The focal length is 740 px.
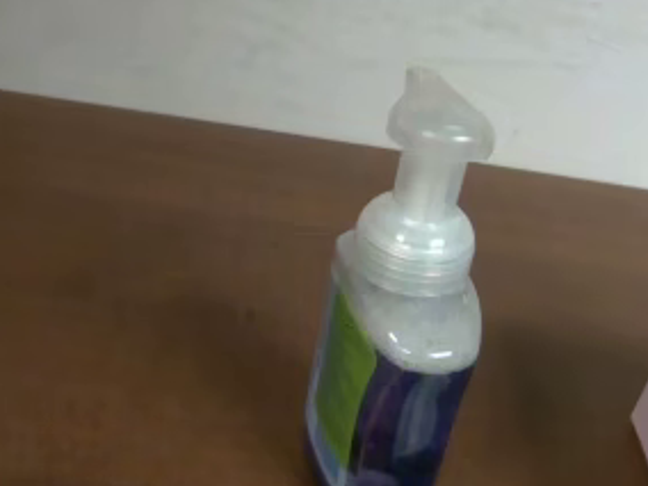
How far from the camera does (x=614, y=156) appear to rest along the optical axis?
2.038 ft

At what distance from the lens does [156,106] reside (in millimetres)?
626

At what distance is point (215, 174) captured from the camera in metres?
0.549

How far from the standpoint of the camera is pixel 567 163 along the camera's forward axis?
62.7cm

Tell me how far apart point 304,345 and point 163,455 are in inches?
4.03

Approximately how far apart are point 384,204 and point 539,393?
184mm

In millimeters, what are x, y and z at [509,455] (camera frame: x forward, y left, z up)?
(343, -86, -98)

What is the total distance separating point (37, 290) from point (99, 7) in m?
0.283

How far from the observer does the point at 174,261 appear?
1.454ft

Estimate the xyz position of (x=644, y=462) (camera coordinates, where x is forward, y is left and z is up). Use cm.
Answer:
(35.0, -15.2, -10.4)

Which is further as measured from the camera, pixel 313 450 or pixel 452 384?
pixel 313 450

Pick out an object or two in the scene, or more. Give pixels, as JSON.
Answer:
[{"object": "clear pump bottle", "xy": [398, 345]}]

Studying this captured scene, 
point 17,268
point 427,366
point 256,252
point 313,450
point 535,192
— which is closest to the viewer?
point 427,366

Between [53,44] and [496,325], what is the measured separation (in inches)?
16.56

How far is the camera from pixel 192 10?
582 mm

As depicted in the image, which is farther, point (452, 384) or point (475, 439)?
point (475, 439)

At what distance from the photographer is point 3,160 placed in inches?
20.51

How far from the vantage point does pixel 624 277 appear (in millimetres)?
501
